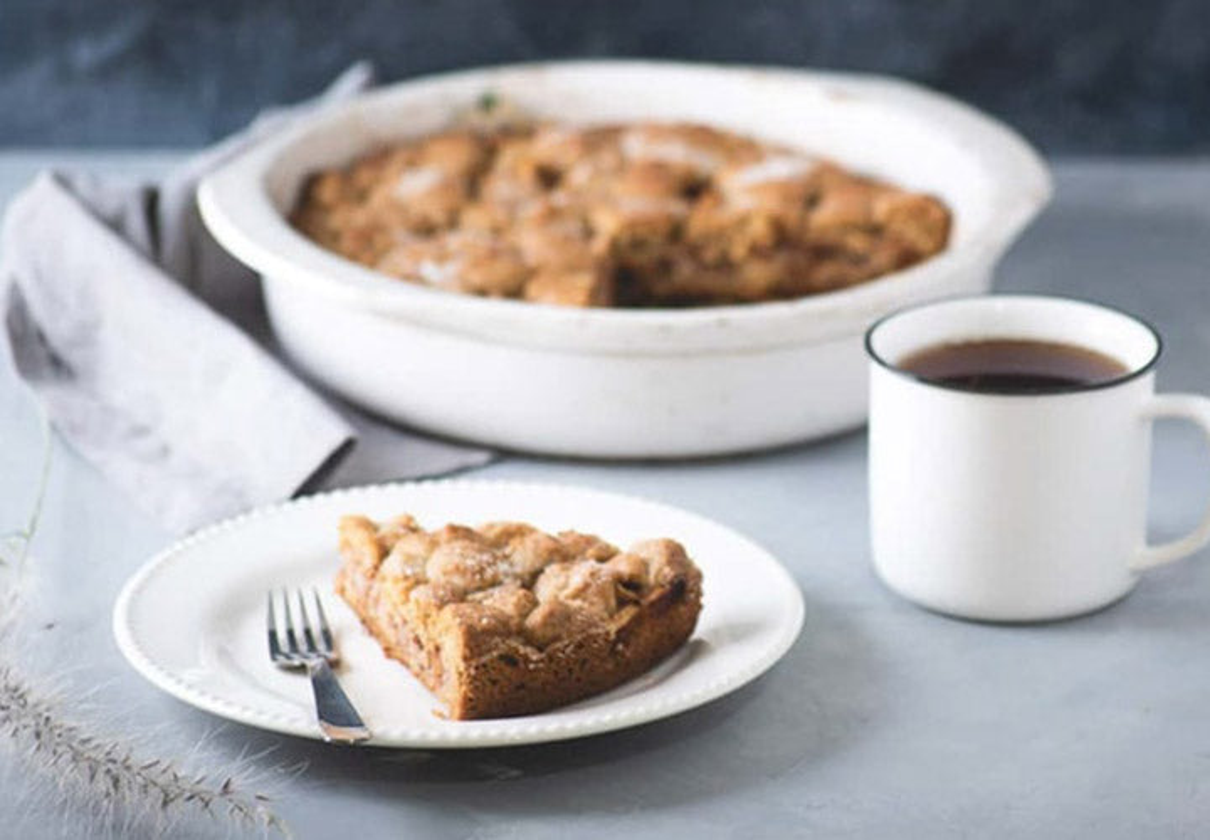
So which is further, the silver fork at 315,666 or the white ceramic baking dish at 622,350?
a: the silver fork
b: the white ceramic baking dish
b
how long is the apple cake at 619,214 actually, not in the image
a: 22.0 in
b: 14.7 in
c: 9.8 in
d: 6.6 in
c
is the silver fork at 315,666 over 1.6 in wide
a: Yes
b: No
b
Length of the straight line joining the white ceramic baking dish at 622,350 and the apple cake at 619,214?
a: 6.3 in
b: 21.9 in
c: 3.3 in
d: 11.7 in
a
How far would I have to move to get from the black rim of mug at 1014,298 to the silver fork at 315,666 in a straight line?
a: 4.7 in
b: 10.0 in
b
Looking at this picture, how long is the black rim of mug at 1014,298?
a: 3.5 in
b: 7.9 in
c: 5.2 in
a
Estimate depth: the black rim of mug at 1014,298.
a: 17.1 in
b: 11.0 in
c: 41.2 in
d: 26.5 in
c
